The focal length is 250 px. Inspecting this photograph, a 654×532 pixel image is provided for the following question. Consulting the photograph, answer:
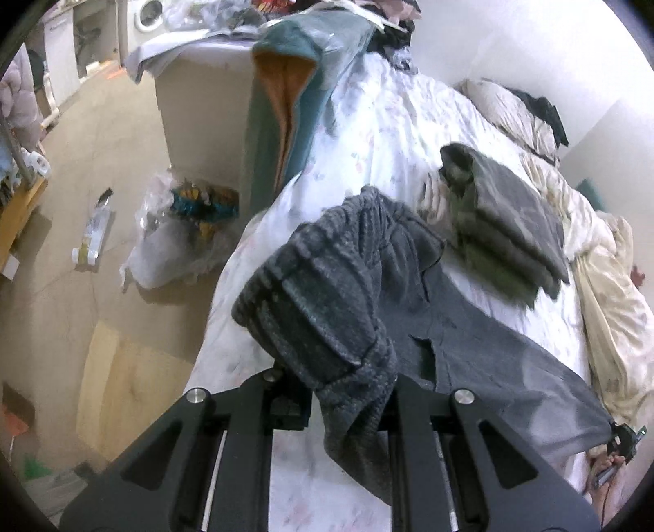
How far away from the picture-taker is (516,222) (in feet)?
1.015

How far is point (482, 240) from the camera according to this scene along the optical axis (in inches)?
12.77

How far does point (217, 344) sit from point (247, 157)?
9.55 inches

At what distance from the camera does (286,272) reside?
7.6 cm

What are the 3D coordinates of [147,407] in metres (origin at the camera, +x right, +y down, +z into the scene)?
(-0.440, 0.348, 0.418)

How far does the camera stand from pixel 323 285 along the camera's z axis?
76mm

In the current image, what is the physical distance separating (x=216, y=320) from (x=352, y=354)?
22.8 cm

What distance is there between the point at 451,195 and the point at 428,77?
1.008 m

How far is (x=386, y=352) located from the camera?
0.250 feet

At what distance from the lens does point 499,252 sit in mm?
323

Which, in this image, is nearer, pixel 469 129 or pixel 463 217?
pixel 463 217

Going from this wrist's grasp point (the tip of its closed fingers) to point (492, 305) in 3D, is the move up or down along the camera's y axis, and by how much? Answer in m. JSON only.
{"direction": "down", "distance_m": 0.041}

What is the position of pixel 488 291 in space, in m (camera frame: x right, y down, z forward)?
(0.297, 0.050, 0.397)

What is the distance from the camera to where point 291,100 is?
20.3cm

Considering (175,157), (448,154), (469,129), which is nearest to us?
(448,154)

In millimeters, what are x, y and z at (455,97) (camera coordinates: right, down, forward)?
(597, -785, 876)

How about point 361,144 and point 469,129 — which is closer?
point 361,144

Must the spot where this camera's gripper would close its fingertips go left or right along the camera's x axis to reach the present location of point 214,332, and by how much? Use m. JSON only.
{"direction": "left", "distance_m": 0.124}

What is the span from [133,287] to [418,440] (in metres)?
0.840

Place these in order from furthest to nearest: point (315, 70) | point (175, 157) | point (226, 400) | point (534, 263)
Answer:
point (175, 157) → point (534, 263) → point (315, 70) → point (226, 400)

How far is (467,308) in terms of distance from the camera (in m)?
0.269

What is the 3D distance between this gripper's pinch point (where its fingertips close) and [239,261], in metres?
0.185

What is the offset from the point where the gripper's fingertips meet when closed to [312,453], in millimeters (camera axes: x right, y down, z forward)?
(-16, 164, 79)

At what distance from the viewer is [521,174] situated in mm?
780

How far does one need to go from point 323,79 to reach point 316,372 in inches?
9.27

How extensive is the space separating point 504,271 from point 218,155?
67.4 cm
